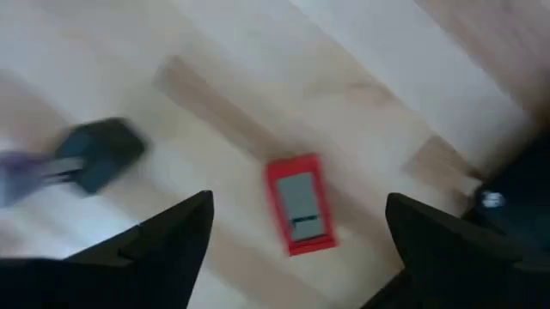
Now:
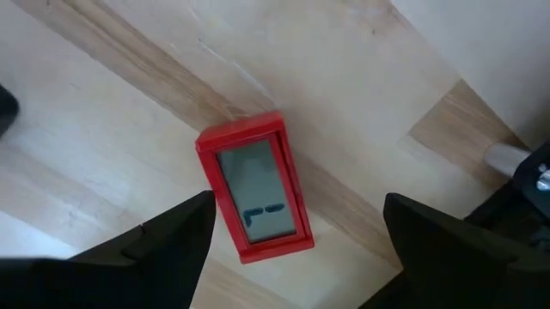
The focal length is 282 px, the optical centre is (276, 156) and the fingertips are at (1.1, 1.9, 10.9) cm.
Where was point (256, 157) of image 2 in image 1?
[300, 183]
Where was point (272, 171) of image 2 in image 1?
[311, 192]
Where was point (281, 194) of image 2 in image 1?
[316, 208]
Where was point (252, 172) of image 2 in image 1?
[297, 193]
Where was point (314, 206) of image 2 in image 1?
[339, 219]
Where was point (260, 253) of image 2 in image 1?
[301, 249]
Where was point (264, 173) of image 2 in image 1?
[305, 194]
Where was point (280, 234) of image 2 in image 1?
[314, 236]
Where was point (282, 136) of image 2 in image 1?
[319, 170]
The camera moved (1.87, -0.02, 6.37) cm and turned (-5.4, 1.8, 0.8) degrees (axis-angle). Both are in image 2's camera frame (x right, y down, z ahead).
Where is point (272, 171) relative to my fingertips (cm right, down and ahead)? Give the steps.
Same point in image 1: (311, 192)
Lens distortion: small
Without the rotation = (311, 192) rotated by (5.4, -1.8, -0.8) degrees = (302, 165)
Shift in x = 302 − 272 = 30 px
Pixels from centre = 302 − 276 = 26 px
Depth = (focal length × move right − pixels from centre × move ahead) / shift = (282 × 1.87 − 26 × 6.37) / 30 = (527.34 − 165.62) / 30 = 361.72 / 30 = 12.1 cm
Right of the camera = (x − centre x) × depth / focal length = (272 − 276) × 12.1 / 282 = -0.2 cm
Down from the camera = (y − centre y) × depth / focal length = (171 − 156) × 12.1 / 282 = 0.6 cm
From the fingertips = (right, down, depth) − fingertips = (-0.2, 0.6, 12.1) − (1.1, 1.9, 10.9) = (-1.3, -1.3, 1.2) cm
Between the fingers? maybe
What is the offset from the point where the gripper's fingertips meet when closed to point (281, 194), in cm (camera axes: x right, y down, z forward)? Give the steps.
Same point in image 1: (316, 208)
Lens distortion: small
Without the rotation = (316, 208) rotated by (5.4, -1.8, -0.8) degrees = (307, 180)
Shift in x = 307 − 281 = 26 px
Pixels from centre = 307 − 276 = 31 px
Depth = (focal length × move right − pixels from centre × move ahead) / shift = (282 × 1.87 − 31 × 6.37) / 26 = (527.34 − 197.47) / 26 = 329.87 / 26 = 12.7 cm
Right of the camera = (x − centre x) × depth / focal length = (281 − 276) × 12.7 / 282 = 0.2 cm
Down from the camera = (y − centre y) × depth / focal length = (194 − 156) × 12.7 / 282 = 1.7 cm
From the fingertips = (right, down, depth) − fingertips = (0.2, 1.7, 12.7) − (1.1, 1.9, 10.9) = (-0.9, -0.2, 1.8) cm
Between the fingers? no
